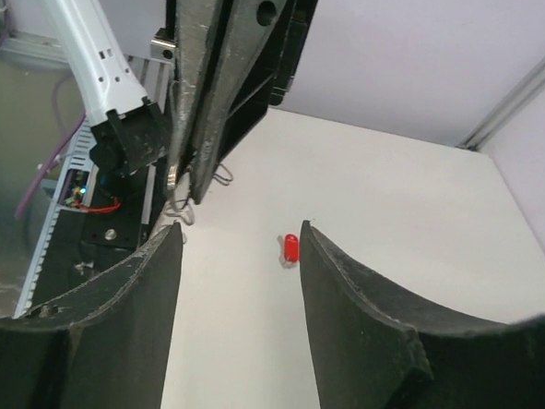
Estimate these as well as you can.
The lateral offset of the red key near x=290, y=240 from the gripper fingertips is 7 centimeters to the right.
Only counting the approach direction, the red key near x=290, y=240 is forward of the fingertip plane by 23 centimeters.
